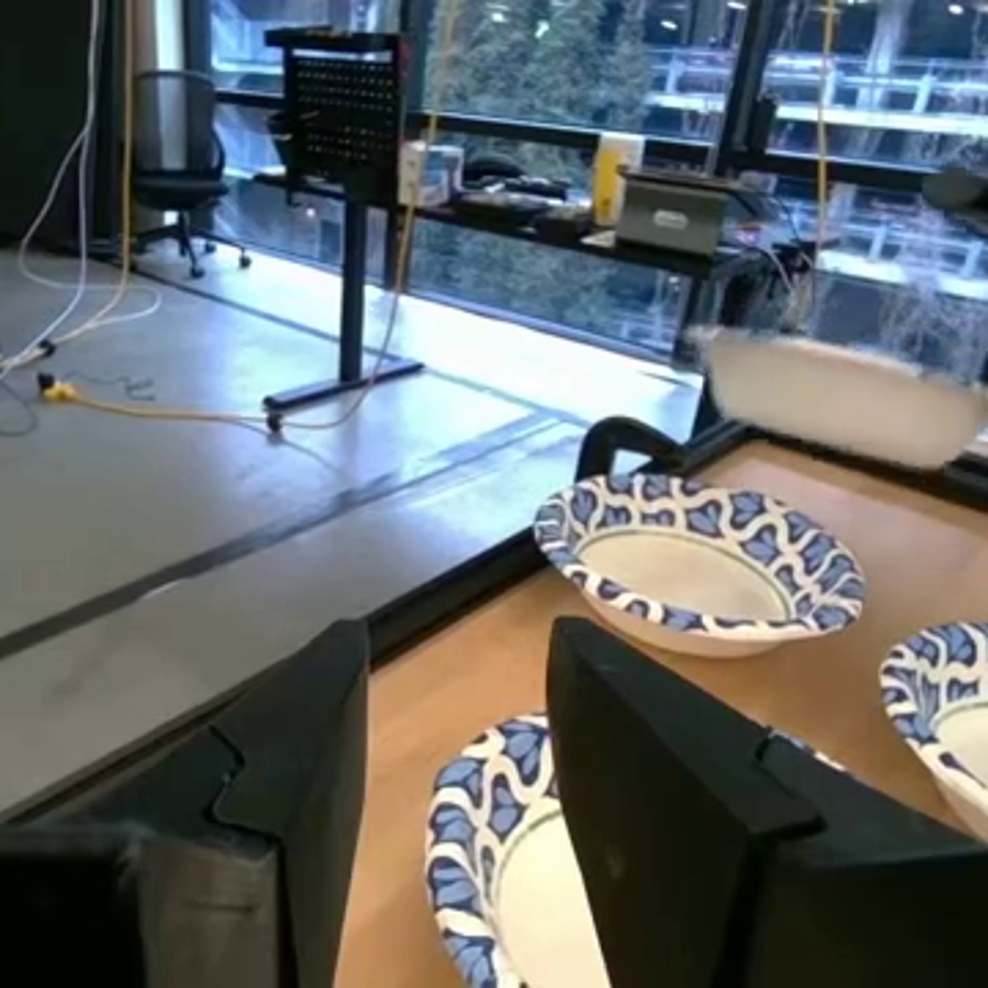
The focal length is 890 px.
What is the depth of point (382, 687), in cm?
44.3
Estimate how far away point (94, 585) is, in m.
1.995
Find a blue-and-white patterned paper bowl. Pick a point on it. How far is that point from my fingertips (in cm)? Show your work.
Where the fingertips would meet: at (463, 658), depth ≈ 11.0 cm
Blue-and-white patterned paper bowl: at (717, 577), depth ≈ 52.0 cm
Forward = object depth - fingertip depth = 52.0 - 11.0 = 41.0 cm
Right of the fingertips ≈ 18.7 cm
Down from the fingertips ≈ 2.5 cm
Distance = √(forward² + right² + down²) = √(41.0² + 18.7² + 2.5²) = 45.1 cm
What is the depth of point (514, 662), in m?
0.466
